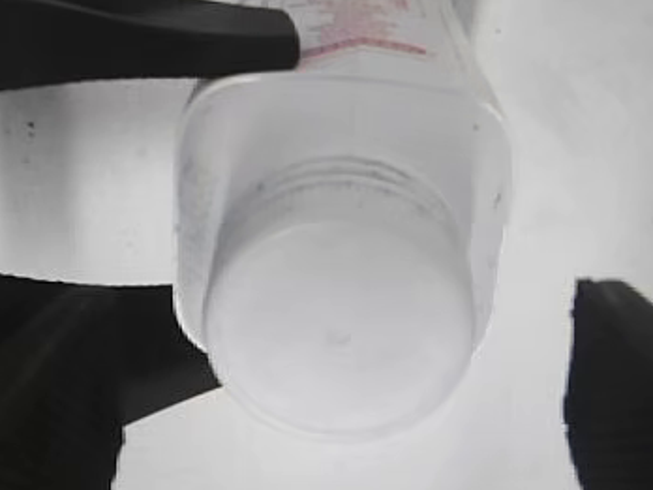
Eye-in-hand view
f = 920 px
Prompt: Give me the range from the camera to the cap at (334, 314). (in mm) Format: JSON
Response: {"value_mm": 129}

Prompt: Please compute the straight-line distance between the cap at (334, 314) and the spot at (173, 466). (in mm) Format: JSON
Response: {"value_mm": 189}

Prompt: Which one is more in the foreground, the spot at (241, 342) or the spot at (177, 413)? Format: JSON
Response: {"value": "spot at (241, 342)"}

